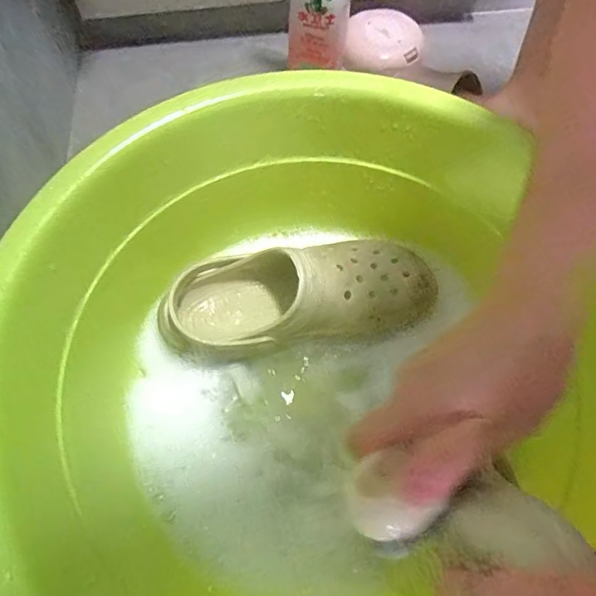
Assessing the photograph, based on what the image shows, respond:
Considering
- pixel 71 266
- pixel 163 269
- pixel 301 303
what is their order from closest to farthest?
pixel 71 266 < pixel 301 303 < pixel 163 269

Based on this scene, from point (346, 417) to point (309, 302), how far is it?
11.4 centimetres

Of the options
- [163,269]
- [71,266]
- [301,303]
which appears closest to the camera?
[71,266]

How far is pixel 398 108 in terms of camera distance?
41.6 cm

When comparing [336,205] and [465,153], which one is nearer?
[465,153]

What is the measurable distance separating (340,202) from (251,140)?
0.361 feet

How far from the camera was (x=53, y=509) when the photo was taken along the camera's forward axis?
315mm

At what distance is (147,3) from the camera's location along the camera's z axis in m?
0.64

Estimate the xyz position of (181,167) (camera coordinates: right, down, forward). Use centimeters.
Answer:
(-10.3, -11.5, 43.1)

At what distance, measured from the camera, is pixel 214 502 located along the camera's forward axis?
1.348 ft

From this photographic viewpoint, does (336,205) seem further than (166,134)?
Yes

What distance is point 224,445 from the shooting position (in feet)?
1.42

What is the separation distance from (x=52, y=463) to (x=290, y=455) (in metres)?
0.19

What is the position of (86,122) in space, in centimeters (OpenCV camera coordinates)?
(-28.2, -23.4, 65.2)

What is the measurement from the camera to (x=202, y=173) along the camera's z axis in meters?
0.45

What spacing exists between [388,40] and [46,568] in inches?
27.54

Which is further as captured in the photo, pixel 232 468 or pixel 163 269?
pixel 163 269

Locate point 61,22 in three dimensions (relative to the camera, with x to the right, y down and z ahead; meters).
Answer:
(-0.296, -0.343, 0.610)

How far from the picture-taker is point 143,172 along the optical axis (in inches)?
16.09

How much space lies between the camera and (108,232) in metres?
0.40

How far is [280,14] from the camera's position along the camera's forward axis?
0.69 metres

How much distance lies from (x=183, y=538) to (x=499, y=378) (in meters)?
0.30

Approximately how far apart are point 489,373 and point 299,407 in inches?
9.39
